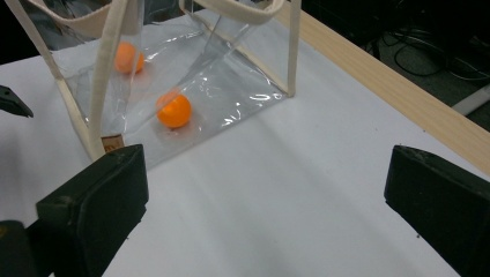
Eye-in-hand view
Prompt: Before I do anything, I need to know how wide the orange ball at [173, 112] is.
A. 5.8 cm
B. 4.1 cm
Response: B

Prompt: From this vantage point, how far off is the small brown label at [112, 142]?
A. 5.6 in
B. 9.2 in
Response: B

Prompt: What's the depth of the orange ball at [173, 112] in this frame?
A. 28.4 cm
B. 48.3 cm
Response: A

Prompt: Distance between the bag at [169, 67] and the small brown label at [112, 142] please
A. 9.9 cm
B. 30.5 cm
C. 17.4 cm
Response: C

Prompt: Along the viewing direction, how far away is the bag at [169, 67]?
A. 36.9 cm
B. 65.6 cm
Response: A

